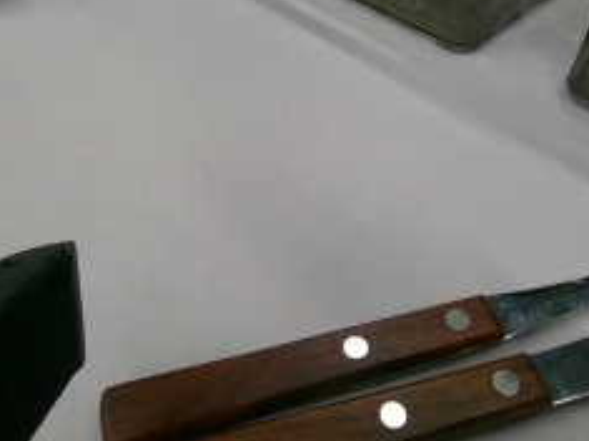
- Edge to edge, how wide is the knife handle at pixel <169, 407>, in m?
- 0.013 metres
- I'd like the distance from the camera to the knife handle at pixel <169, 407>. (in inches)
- Maybe 4.8 inches.
